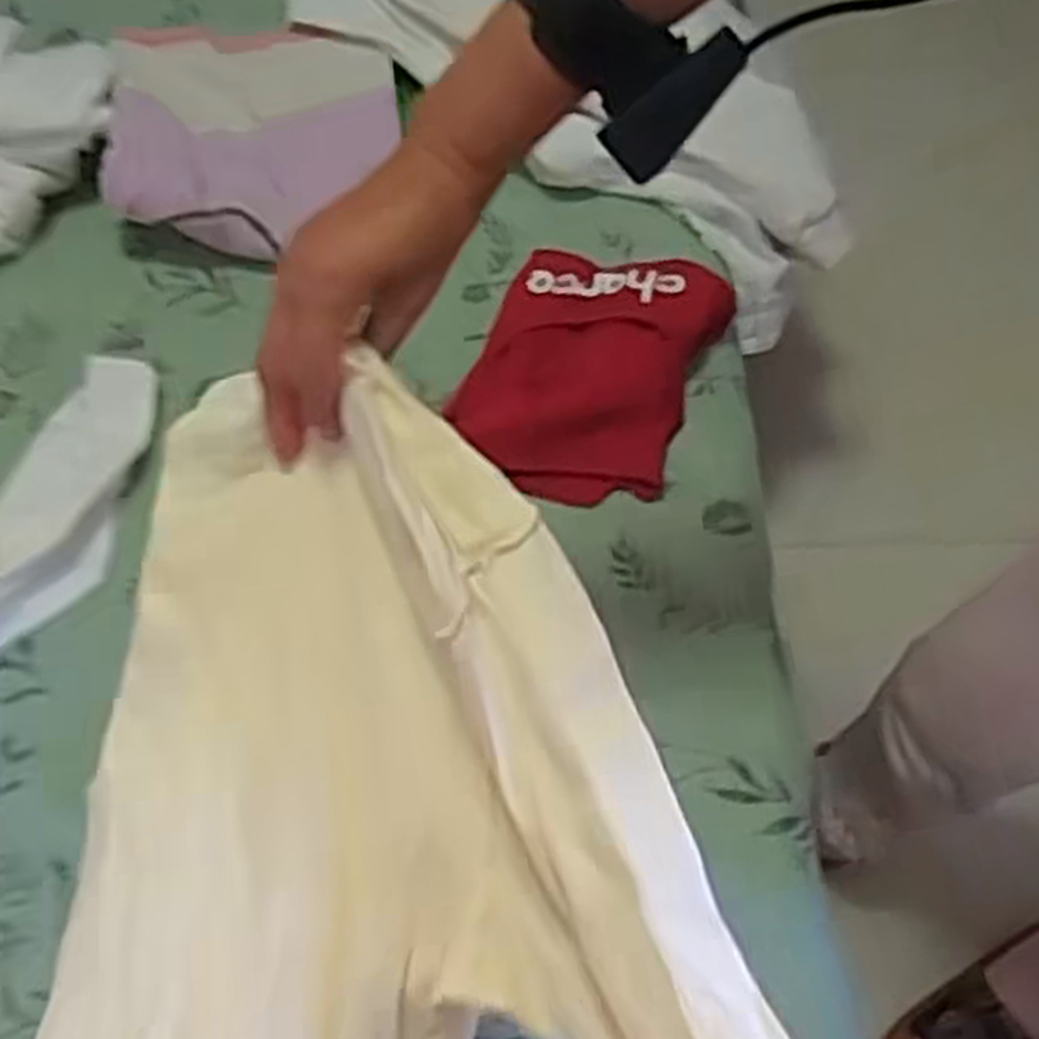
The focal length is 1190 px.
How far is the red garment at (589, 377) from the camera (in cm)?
95.8
